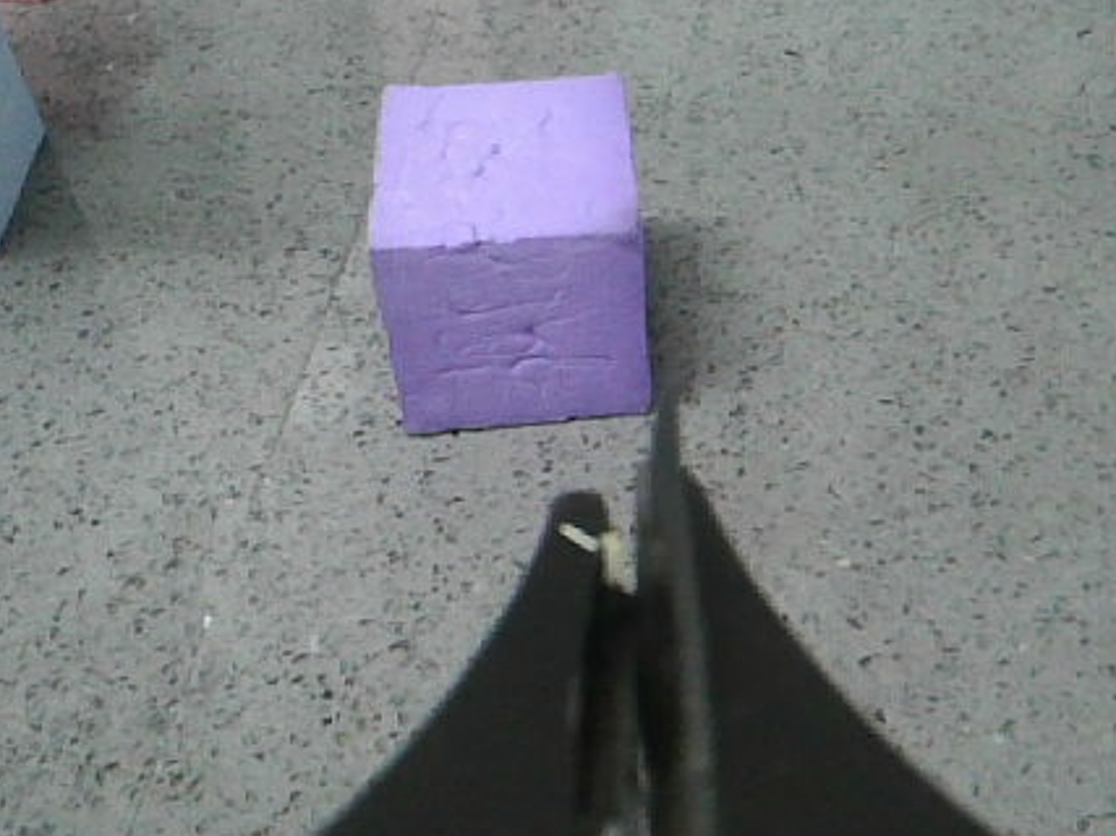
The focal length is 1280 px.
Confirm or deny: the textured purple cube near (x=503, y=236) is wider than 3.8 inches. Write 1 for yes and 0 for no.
0
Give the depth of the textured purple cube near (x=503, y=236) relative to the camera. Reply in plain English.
The textured purple cube near (x=503, y=236) has a depth from the camera of 0.269 meters.
